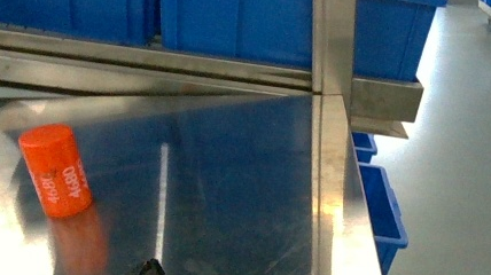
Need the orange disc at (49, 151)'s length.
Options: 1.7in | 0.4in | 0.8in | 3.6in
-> 3.6in
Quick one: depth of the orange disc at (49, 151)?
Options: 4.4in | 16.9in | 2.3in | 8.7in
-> 16.9in
